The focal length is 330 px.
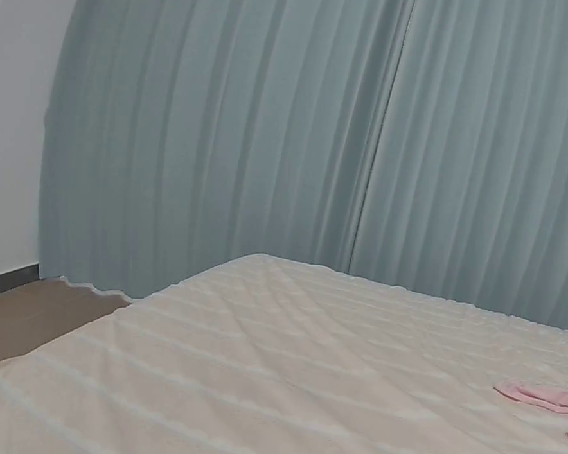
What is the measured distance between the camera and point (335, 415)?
367 millimetres

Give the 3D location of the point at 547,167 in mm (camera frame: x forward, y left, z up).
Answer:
(1114, -1055, 303)

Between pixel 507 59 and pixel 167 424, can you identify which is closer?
pixel 167 424

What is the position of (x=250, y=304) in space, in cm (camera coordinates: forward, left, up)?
(72.3, 7.5, -16.3)

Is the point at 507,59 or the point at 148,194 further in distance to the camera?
the point at 148,194

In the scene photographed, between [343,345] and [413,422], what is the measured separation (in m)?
0.218

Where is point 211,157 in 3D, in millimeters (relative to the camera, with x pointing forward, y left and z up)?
(1471, 312, 297)

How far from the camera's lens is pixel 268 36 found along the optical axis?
1365mm

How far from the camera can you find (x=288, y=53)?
1.349 meters

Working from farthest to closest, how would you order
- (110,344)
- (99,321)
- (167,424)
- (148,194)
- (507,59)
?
(148,194), (507,59), (99,321), (110,344), (167,424)

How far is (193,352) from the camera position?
0.491m

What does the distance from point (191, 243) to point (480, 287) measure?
1284mm

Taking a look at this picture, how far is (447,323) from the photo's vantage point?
2.534 ft

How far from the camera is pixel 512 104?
44.78 inches

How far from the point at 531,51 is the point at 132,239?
1.952 m

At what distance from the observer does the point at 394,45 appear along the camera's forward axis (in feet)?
4.042

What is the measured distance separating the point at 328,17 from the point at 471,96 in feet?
2.168

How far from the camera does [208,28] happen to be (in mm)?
1425

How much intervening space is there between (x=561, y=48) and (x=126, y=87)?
192.2 cm

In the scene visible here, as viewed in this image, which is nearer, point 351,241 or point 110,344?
point 110,344

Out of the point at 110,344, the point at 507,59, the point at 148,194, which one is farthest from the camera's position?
the point at 148,194

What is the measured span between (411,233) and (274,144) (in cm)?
66.2

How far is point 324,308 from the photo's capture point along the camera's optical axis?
2.474 ft
